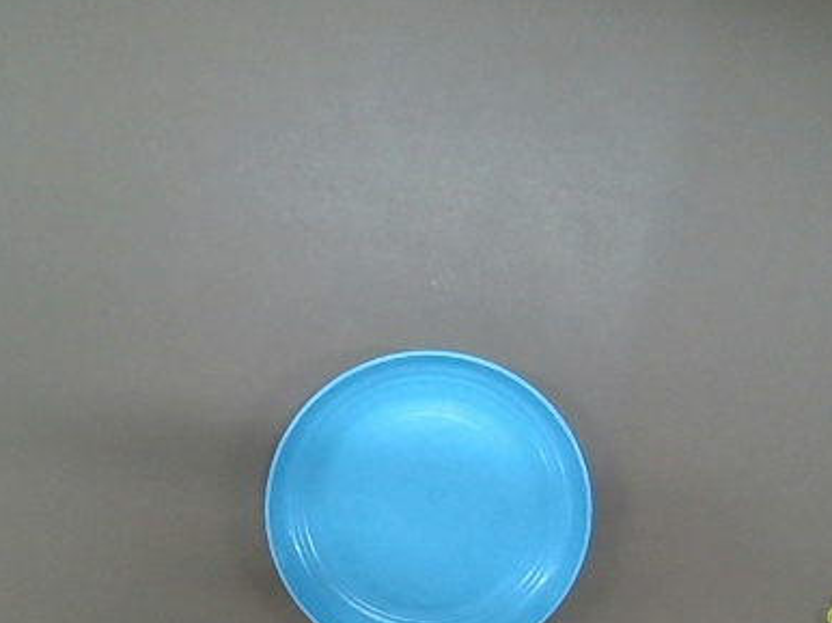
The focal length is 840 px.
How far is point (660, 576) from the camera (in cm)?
53.7
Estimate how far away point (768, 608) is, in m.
0.541
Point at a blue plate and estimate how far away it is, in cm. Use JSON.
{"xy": [430, 509], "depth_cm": 52.6}
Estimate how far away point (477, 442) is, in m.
0.520
